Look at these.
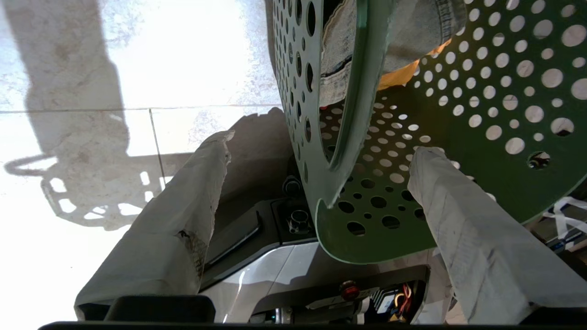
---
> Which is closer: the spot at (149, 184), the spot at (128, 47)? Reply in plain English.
The spot at (128, 47) is closest.
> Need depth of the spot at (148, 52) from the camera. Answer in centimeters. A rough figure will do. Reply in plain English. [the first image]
I'd say 43 cm.
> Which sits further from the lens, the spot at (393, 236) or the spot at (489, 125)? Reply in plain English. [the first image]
That would be the spot at (489, 125).
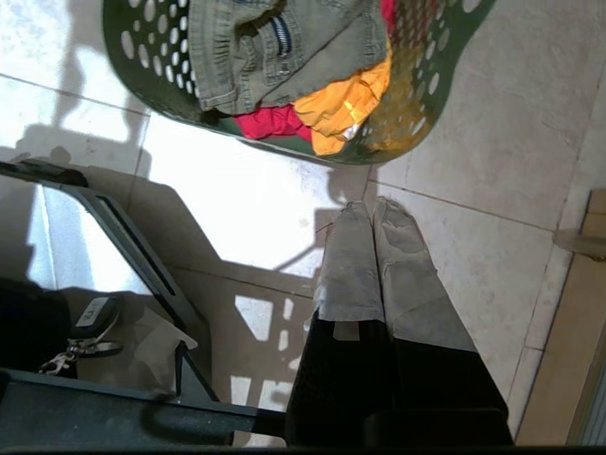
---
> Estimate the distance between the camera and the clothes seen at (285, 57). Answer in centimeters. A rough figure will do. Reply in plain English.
50 cm.
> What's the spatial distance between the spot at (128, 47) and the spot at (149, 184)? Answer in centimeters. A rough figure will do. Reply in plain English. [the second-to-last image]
They're about 23 cm apart.
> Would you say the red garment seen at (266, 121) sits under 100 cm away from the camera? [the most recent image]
yep
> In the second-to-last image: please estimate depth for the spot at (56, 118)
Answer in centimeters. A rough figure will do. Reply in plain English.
That's 43 cm.
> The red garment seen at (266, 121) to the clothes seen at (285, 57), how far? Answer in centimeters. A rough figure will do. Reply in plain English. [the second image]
Straight line: 9 cm.
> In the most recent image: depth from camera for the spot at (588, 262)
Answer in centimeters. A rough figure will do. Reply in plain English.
60 cm from the camera.
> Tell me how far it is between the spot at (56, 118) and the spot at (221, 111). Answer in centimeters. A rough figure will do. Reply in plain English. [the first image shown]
I get 24 cm.
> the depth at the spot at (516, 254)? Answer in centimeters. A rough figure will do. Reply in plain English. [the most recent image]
65 cm.
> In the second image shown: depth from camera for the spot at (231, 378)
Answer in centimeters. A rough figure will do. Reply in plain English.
Close to 65 cm.
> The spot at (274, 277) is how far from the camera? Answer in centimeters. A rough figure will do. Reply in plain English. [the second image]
Roughly 64 cm.
